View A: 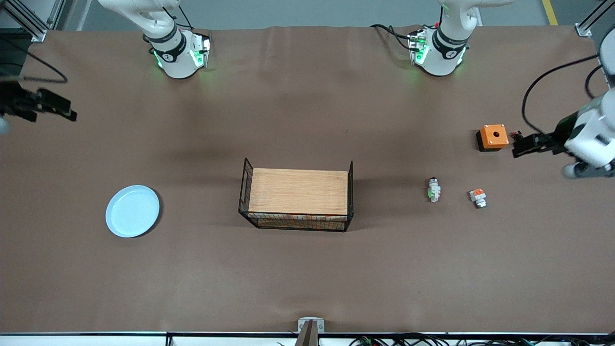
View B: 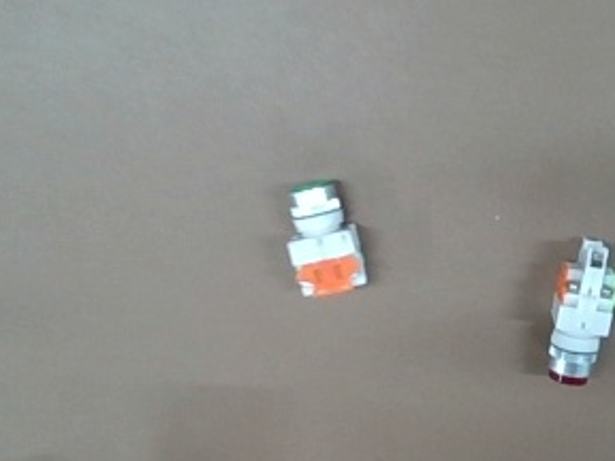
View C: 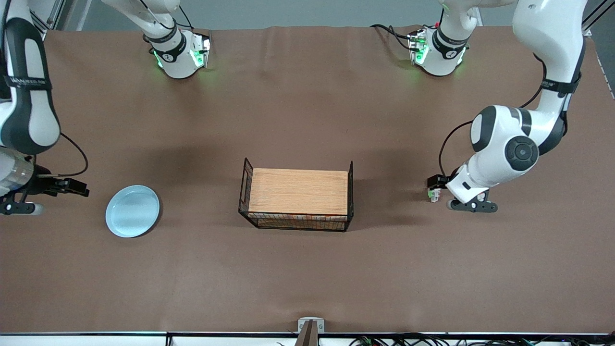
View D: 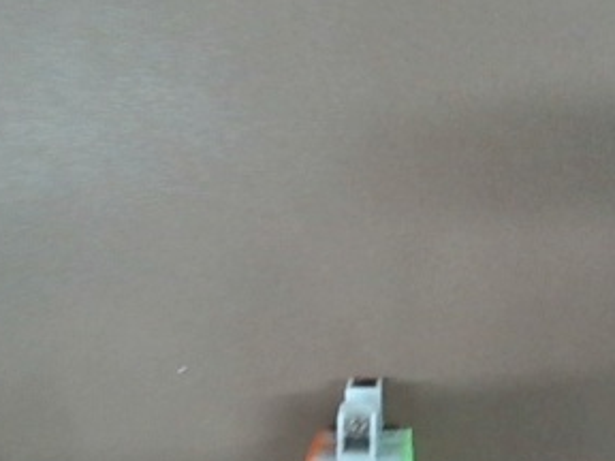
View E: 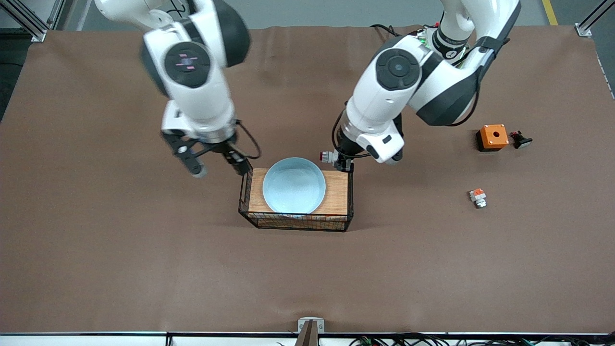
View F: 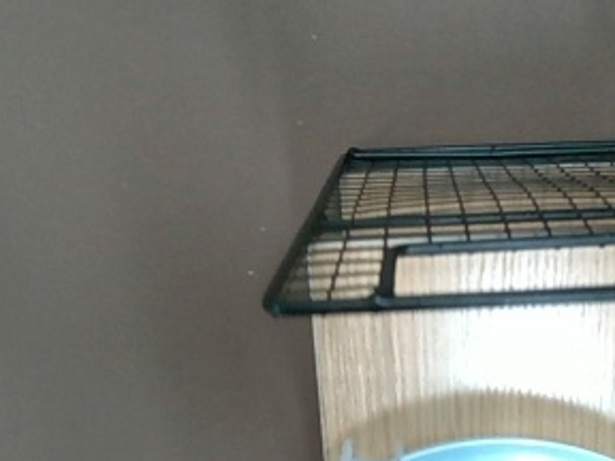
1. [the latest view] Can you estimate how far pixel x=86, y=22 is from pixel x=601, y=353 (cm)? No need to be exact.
30
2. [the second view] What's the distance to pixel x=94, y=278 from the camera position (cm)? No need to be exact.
53
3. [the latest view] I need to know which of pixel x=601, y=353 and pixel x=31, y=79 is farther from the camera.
pixel x=31, y=79
